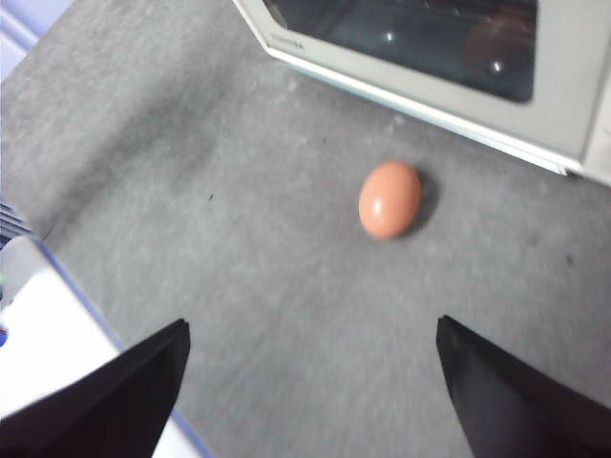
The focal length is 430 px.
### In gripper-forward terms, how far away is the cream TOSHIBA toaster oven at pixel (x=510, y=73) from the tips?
0.159 m

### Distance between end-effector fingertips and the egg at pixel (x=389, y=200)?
0.196 m

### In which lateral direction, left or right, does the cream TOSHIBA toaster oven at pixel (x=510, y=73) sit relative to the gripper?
right

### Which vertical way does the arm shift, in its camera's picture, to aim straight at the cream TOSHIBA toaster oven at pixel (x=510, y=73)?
up

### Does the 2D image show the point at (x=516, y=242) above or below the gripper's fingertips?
above

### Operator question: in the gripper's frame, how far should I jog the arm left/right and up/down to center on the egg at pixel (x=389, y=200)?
right: 0.053 m / down: 0.021 m

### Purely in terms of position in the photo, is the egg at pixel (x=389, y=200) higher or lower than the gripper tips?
higher

